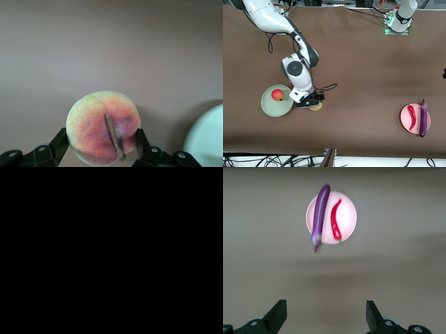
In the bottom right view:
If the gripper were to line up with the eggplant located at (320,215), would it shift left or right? left
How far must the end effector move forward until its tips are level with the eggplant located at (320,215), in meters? 0.353
